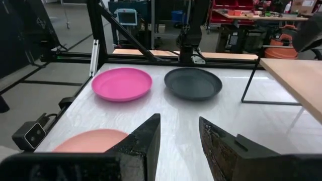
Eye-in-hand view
- depth from camera for the surface at (x=280, y=50)
Roughly is fine.
- around 7 feet
- depth from camera for the magenta at pixel (x=122, y=83)
Roughly is fine.
- around 2 feet
- depth from camera for the surface at (x=121, y=18)
Roughly is fine.
- around 7 feet
- depth from camera for the surface at (x=233, y=32)
Roughly is fine.
- around 8 feet
- depth from camera for the surface at (x=220, y=41)
Roughly is fine.
- around 9 feet
- depth from camera for the surface at (x=184, y=46)
Roughly is fine.
- around 2 feet
- What distance is there between the surface at (x=184, y=46) and the magenta at pixel (x=122, y=83)? Roughly is fine.
- around 1 foot
